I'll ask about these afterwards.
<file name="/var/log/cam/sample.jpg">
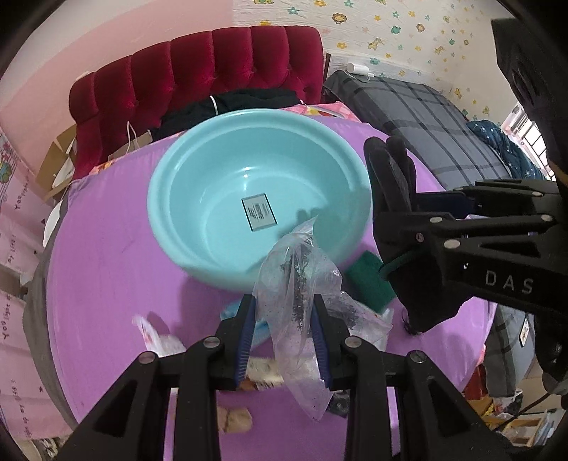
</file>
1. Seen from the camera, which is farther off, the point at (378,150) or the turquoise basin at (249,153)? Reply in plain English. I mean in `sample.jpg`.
My answer is the turquoise basin at (249,153).
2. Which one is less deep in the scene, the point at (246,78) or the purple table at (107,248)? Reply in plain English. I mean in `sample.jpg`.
The purple table at (107,248) is closer.
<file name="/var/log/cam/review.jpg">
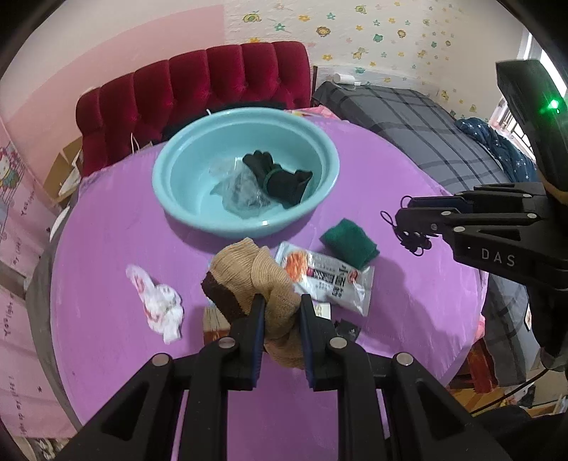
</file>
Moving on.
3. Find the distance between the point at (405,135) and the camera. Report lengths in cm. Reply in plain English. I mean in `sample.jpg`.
The depth is 77.5 cm.
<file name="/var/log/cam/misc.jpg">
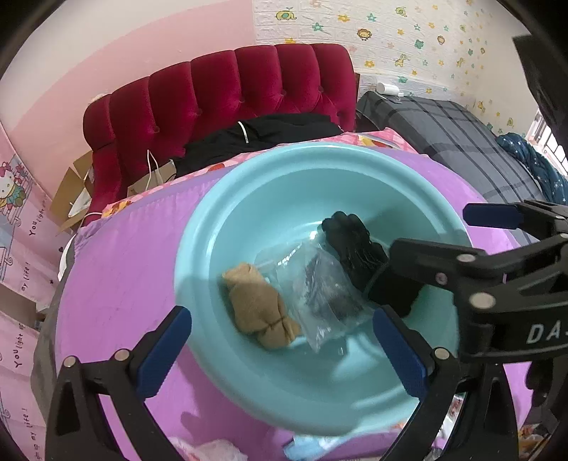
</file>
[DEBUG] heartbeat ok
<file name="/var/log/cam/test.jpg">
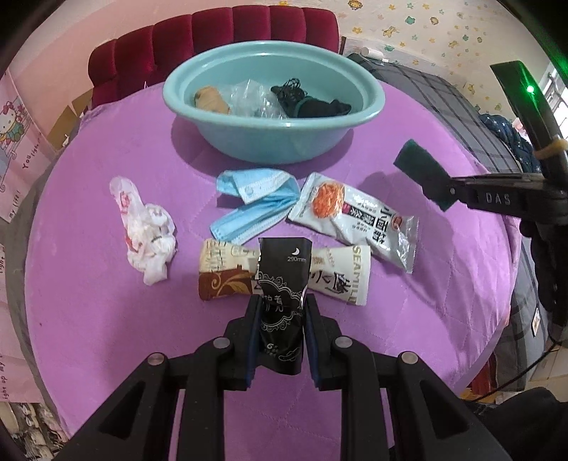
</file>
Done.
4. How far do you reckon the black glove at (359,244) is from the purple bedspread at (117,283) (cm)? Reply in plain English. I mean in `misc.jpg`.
Just about 31.2 cm.
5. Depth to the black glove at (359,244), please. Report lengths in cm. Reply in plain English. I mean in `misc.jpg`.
About 22.1 cm.
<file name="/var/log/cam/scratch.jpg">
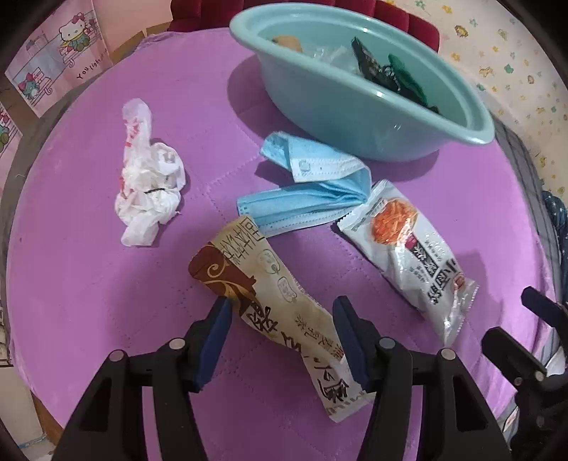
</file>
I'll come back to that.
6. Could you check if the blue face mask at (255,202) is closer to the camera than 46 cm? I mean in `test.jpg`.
yes
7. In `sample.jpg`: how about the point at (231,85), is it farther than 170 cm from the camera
no
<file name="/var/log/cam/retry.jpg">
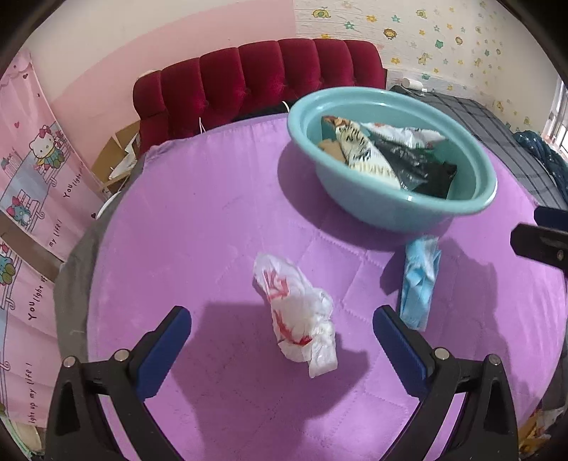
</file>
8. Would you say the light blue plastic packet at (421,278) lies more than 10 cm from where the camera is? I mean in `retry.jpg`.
yes
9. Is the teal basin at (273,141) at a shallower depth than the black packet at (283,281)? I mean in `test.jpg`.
no
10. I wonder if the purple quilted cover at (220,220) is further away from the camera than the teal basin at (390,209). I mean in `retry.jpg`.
yes
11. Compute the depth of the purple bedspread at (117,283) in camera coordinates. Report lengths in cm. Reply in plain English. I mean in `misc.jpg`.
Looks like 23.6 cm.
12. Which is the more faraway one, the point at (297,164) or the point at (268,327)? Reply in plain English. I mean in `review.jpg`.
Probably the point at (297,164).
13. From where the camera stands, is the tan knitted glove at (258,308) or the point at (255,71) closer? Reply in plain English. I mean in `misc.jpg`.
The tan knitted glove at (258,308) sits closer.
